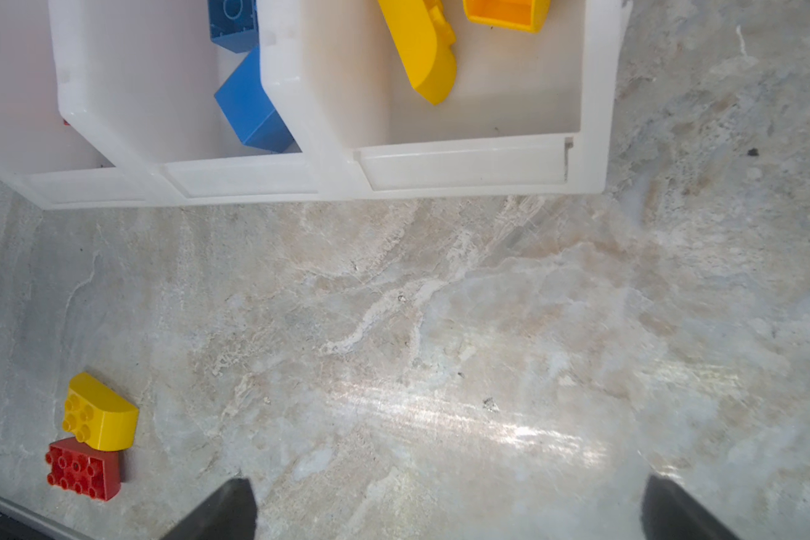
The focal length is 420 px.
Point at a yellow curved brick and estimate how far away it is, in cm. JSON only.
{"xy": [100, 411], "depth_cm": 30.5}
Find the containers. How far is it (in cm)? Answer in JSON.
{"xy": [465, 171], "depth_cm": 18.1}
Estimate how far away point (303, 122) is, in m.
0.172
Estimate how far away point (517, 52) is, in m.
0.205
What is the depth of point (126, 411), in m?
0.313
